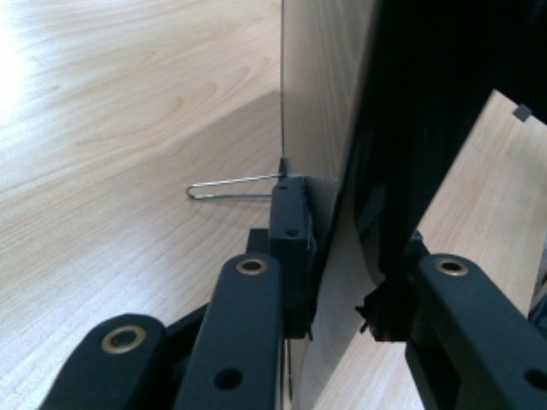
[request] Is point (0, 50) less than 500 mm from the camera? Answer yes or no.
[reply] yes
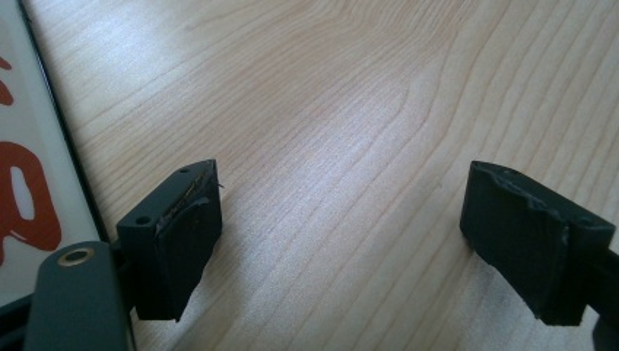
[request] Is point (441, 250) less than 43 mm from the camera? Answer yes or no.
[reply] no
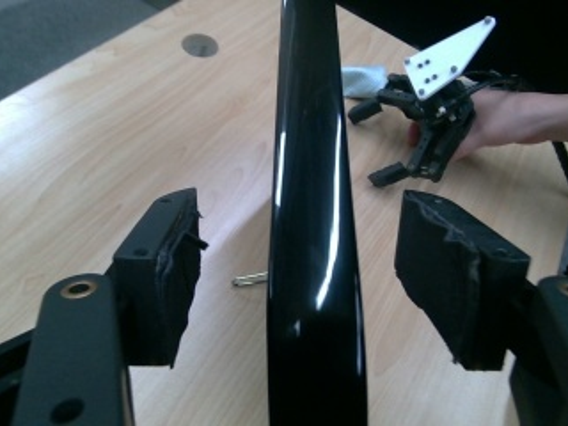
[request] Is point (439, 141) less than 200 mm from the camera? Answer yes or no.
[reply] no
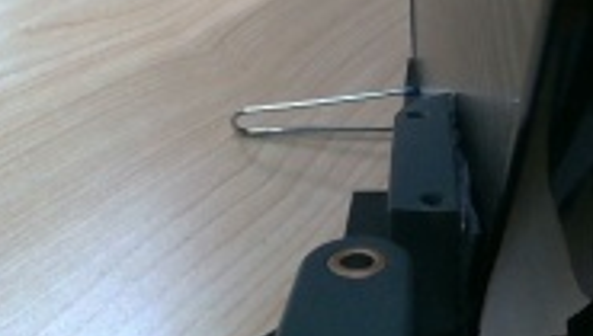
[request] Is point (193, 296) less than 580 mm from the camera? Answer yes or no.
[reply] yes
